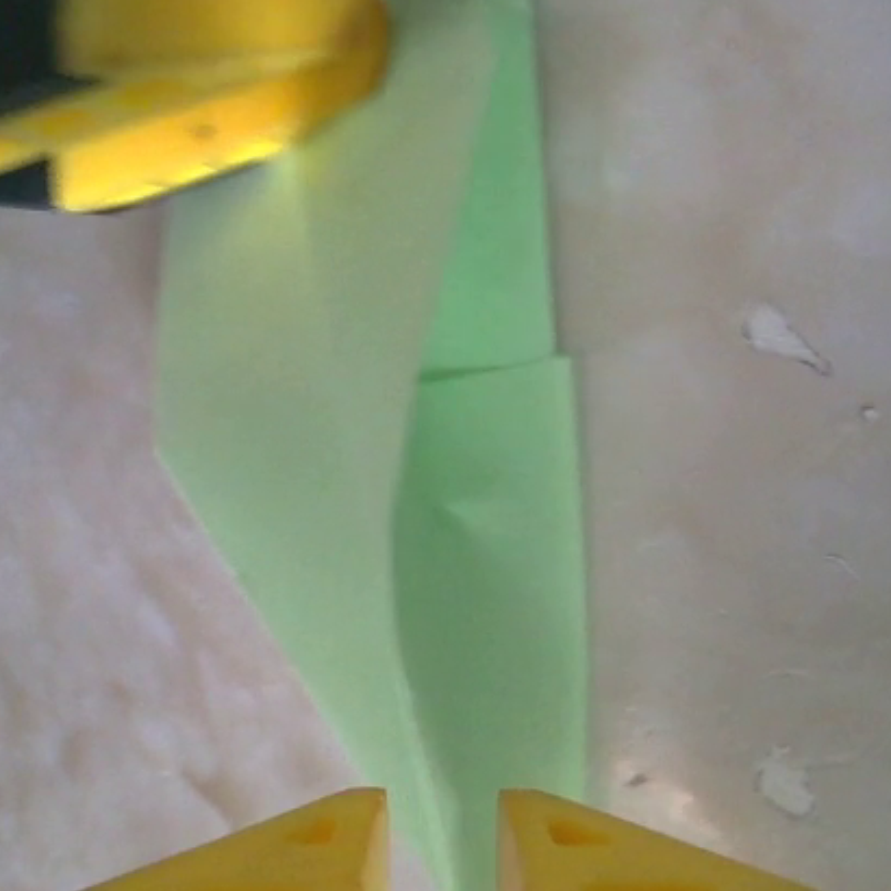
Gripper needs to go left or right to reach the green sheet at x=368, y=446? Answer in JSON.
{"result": "left"}
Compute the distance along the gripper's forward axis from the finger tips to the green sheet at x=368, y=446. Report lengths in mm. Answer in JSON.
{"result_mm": 69}
